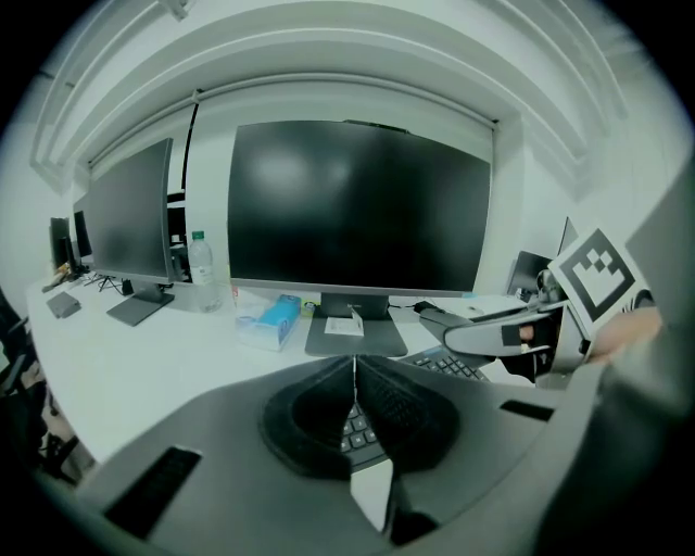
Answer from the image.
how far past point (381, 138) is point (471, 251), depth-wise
6.9 cm.
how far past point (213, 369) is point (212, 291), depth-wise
14.7 cm.
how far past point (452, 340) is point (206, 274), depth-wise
19.5 cm.
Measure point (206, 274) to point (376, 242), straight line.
41.9 cm.
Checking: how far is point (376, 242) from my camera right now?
29.0 cm.
